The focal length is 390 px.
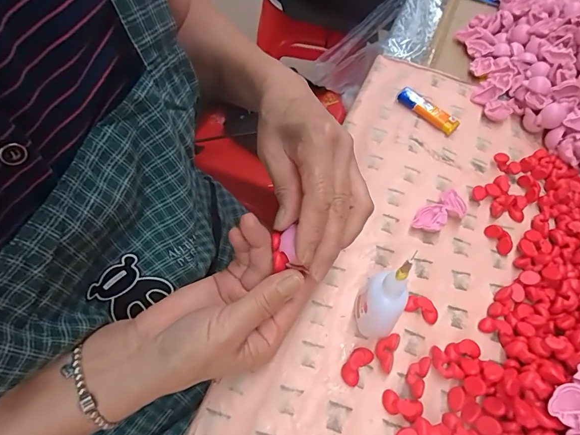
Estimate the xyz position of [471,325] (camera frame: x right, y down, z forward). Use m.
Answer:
(0.160, 0.095, 0.328)

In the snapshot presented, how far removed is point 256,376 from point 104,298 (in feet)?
0.410

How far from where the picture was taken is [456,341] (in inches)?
12.53

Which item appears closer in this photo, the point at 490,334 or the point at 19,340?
the point at 19,340

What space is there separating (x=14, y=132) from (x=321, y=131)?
164 millimetres

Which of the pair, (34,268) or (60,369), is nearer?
(34,268)

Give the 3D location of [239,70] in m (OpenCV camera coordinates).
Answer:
(-0.043, -0.128, 0.340)

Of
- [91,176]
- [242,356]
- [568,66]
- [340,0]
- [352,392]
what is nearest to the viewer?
[91,176]

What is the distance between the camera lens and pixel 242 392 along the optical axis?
292 millimetres

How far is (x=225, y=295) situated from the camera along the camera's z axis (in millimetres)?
293

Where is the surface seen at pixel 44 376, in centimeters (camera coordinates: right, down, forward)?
(-15.1, 9.9, 25.2)

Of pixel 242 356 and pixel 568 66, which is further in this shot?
pixel 568 66

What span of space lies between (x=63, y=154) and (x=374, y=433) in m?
0.274

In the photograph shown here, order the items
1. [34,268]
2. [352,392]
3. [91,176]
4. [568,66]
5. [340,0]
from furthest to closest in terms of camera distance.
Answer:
[340,0], [568,66], [352,392], [91,176], [34,268]

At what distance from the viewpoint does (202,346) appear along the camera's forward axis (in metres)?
0.243

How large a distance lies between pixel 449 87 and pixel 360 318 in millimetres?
339

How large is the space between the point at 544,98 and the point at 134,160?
453mm

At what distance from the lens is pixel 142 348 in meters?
0.255

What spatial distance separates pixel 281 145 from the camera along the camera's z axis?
11.24 inches

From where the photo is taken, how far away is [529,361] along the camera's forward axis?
0.961 ft

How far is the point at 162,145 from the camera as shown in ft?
0.882

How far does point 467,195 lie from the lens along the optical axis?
1.305ft

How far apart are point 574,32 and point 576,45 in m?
0.017
